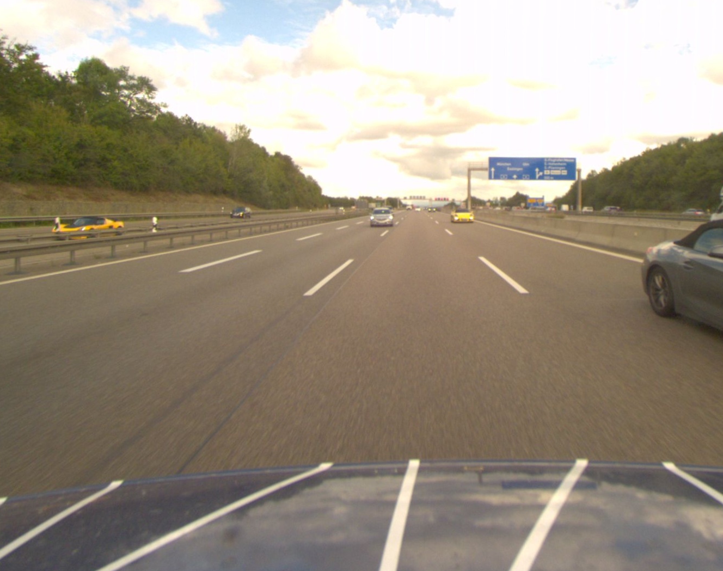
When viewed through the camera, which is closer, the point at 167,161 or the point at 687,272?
the point at 687,272

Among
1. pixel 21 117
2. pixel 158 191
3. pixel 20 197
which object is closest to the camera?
pixel 20 197

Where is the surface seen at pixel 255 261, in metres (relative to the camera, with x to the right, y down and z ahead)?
(-3.29, -0.87, 16.29)

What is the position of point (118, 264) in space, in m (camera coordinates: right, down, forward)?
(-7.45, -0.76, 16.44)

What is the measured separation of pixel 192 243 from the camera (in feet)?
83.6

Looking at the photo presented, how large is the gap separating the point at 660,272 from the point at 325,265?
377 inches

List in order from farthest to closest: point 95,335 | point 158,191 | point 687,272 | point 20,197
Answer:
point 158,191 → point 20,197 → point 95,335 → point 687,272

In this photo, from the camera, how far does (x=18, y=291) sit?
11727 mm

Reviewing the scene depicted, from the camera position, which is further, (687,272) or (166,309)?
(166,309)

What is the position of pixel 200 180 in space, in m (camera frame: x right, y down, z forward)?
(-21.78, -14.65, 69.48)

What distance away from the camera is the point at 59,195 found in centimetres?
4193

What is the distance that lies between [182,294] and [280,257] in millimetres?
6706

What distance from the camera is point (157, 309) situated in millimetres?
8872

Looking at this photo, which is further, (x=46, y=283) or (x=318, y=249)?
(x=318, y=249)

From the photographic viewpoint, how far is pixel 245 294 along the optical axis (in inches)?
398

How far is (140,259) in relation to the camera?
1778 centimetres

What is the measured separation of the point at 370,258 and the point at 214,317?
8.23 meters

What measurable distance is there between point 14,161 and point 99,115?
22.5 meters

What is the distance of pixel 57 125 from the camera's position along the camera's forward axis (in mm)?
42709

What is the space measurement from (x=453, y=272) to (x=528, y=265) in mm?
2565

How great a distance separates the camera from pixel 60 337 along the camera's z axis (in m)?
7.31

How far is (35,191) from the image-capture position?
4018 cm

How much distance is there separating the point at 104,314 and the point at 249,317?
257 cm
